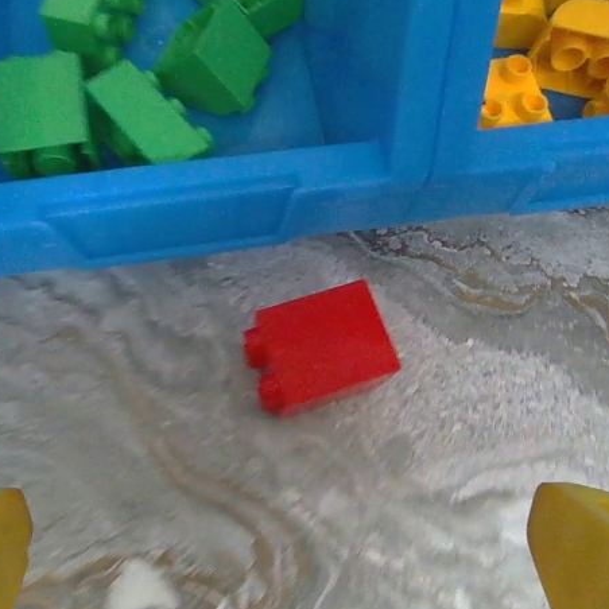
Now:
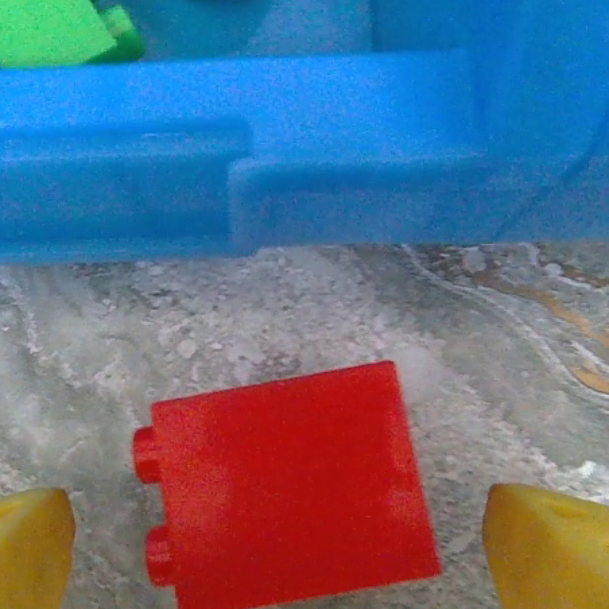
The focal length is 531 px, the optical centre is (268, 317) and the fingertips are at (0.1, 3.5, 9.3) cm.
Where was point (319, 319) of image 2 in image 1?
[317, 283]
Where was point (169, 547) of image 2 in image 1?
[275, 381]
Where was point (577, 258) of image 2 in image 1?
[448, 236]
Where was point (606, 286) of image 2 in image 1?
[465, 249]
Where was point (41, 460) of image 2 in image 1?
[170, 379]
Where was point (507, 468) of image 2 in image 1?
[429, 347]
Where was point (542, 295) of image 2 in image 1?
[433, 257]
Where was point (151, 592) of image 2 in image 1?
[246, 441]
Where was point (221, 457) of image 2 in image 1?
[294, 333]
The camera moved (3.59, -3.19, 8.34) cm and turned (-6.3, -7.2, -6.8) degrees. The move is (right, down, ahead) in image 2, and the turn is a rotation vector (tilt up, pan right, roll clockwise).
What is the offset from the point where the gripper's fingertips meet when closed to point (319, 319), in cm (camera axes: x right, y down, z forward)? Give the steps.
Same point in image 1: (317, 283)
Lens distortion: small
With the camera's turn undone = (317, 283) rotated by (6.3, 7.2, 6.8) degrees = (394, 233)
Parallax in y = 233 − 319 = -86 px
Pixels from centre = 233 − 317 = -84 px
Depth = (focal length × move down − pixels from centre × move ahead) / parallax = (531 × (-3.19) − (-84) × 8.34) / (-86) = (-1693.89 − (-700.56)) / (-86) = -993.33 / (-86) = 11.6 cm
Right of the camera = (x − centre x) × depth / focal length = (319 − 268) × 11.6 / 531 = 1.1 cm
Down from the camera = (y − centre y) × depth / focal length = (319 − 317) × 11.6 / 531 = 0.0 cm
Offset = (right, down, depth) − fingertips = (1.1, 0.0, 11.6) − (0.1, 3.5, 9.3) = (1.0, -3.5, 2.3) cm
Between the fingers? no
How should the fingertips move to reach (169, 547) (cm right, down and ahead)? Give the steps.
Same point in image 1: (275, 381)
Lens distortion: small
With the camera's turn undone = (275, 381) rotated by (6.3, 7.2, 6.8) degrees = (338, 327)
Parallax in y = 327 − 547 = -220 px
Pixels from centre = 327 − 317 = 10 px
Depth = (focal length × move down − pixels from centre × move ahead) / parallax = (531 × (-3.19) − 10 × 8.34) / (-220) = (-1693.89 − 83.4) / (-220) = -1777.29 / (-220) = 8.1 cm
Right of the camera = (x − centre x) × depth / focal length = (169 − 268) × 8.1 / 531 = -1.5 cm
Down from the camera = (y − centre y) × depth / focal length = (547 − 317) × 8.1 / 531 = 3.5 cm
Offset = (right, down, depth) − fingertips = (-1.5, 3.5, 8.1) − (0.1, 3.5, 9.3) = (-1.6, 0.0, -1.2) cm
Between the fingers? yes
